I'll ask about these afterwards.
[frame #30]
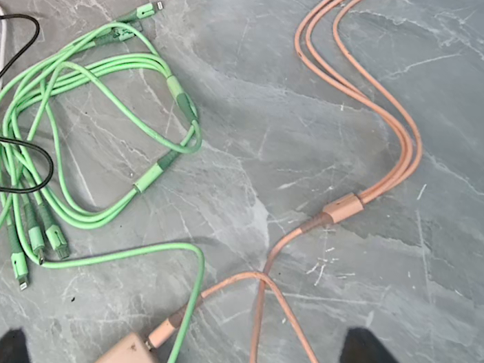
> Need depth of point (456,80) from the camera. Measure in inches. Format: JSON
{"estimate_in": 13.5}
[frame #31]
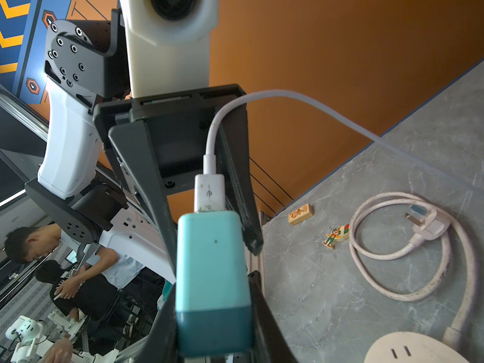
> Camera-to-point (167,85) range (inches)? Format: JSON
{"estimate_in": 4.8}
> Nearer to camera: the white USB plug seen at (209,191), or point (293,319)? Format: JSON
{"estimate": "white USB plug seen at (209,191)"}
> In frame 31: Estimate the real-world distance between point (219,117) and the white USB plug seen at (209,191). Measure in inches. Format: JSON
{"estimate_in": 1.7}
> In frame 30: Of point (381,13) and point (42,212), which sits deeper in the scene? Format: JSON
{"estimate": "point (381,13)"}
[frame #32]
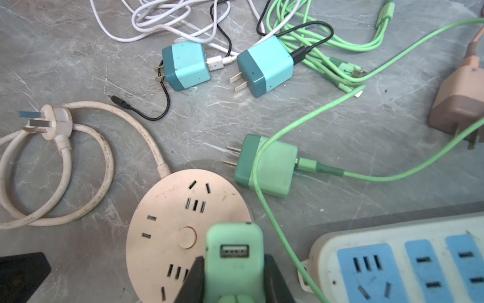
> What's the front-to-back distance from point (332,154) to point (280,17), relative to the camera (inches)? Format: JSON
{"estimate_in": 1.8}
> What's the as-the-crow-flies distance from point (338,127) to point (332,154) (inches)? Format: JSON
{"estimate_in": 1.0}
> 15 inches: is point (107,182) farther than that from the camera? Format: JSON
{"estimate": false}
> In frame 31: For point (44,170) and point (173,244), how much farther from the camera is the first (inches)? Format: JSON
{"estimate_in": 6.5}
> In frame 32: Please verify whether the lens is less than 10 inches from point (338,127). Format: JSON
{"estimate": true}
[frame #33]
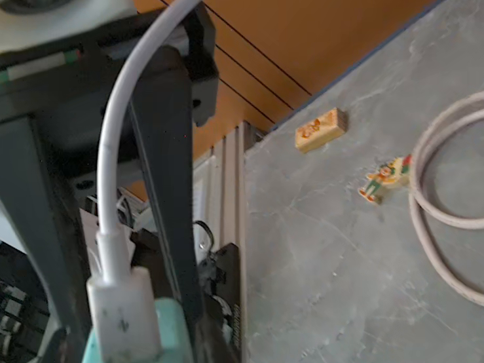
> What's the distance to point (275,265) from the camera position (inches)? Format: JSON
{"estimate_in": 20.6}
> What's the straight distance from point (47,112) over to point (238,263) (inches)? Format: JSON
{"estimate_in": 18.0}
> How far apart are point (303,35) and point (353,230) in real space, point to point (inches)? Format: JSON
{"estimate_in": 11.0}
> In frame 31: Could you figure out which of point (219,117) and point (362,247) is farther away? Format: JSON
{"estimate": "point (362,247)"}
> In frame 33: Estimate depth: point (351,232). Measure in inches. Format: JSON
{"estimate_in": 18.5}
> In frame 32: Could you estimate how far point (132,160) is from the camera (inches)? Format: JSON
{"estimate_in": 8.1}
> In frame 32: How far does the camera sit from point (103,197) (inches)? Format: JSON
{"estimate_in": 7.7}
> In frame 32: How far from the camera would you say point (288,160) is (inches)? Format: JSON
{"estimate_in": 6.2}
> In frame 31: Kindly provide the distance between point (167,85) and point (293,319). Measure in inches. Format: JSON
{"estimate_in": 15.8}
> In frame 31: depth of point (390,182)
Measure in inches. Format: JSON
{"estimate_in": 16.2}
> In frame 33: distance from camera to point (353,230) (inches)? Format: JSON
{"estimate_in": 18.5}
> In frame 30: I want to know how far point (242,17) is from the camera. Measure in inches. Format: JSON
{"estimate_in": 13.9}
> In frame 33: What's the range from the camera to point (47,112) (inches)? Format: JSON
{"estimate_in": 4.9}
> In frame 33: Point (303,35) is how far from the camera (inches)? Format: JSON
{"estimate_in": 24.7}
